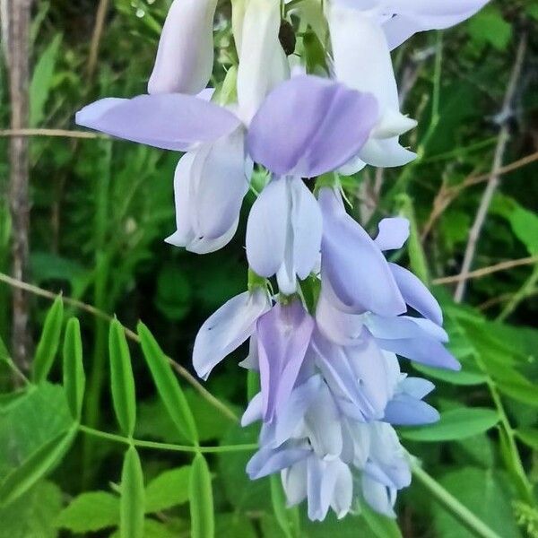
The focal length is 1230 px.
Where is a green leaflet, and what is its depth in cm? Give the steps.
Position in the image: (122, 378)
Endpoints: (115, 319), (128, 436)
Size in the image = sqrt((128 - 115)**2 + (436 - 319)**2) = 118 px
Actual size ~ 1.5 cm
Distance from the camera = focal length * actual size / size in the image = 1230 * 1.5 / 118 = 15.6 cm
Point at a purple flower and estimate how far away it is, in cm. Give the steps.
Position in the image: (369, 78)
Endpoints: (348, 8), (391, 164)
Size in the image = sqrt((391 - 348)**2 + (164 - 8)**2) = 162 px
Actual size ~ 1.6 cm
Distance from the camera = focal length * actual size / size in the image = 1230 * 1.6 / 162 = 12.1 cm
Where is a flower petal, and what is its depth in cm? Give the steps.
Position in the image: (159, 120)
Endpoints: (76, 115), (238, 124)
Size in the image = sqrt((238 - 76)**2 + (124 - 115)**2) = 162 px
Actual size ~ 1.5 cm
Distance from the camera = focal length * actual size / size in the image = 1230 * 1.5 / 162 = 11.4 cm
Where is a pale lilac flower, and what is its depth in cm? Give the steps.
Position in the image: (354, 264)
Endpoints: (319, 192), (382, 315)
Size in the image = sqrt((382 - 319)**2 + (315 - 192)**2) = 138 px
Actual size ~ 1.4 cm
Distance from the camera = focal length * actual size / size in the image = 1230 * 1.4 / 138 = 12.5 cm
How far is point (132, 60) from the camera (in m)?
0.254
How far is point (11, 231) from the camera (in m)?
0.211
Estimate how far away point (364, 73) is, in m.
0.120
